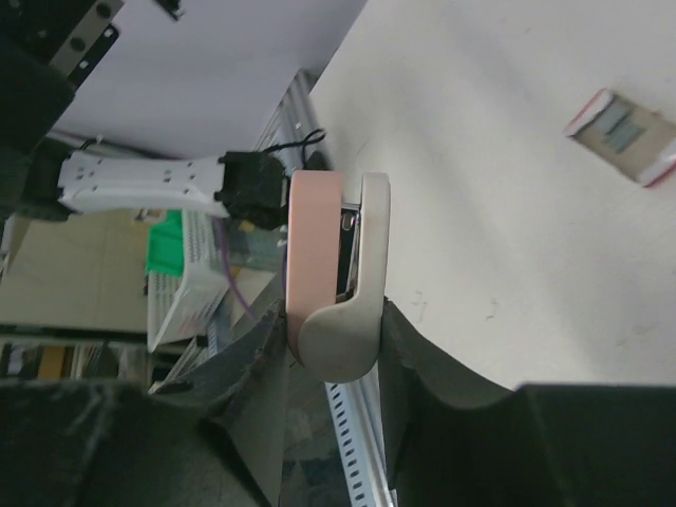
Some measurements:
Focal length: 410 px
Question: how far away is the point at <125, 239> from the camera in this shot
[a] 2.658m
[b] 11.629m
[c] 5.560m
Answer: [a] 2.658m

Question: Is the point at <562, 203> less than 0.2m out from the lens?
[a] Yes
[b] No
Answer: [b] No

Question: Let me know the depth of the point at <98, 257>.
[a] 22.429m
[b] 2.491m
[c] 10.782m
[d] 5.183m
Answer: [b] 2.491m

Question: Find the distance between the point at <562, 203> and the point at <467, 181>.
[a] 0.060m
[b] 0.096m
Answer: [b] 0.096m

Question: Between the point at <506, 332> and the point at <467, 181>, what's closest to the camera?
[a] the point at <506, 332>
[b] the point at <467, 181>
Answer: [a] the point at <506, 332>

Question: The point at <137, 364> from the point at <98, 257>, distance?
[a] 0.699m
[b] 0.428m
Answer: [a] 0.699m

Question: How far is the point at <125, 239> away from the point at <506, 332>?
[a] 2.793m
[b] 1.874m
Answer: [a] 2.793m

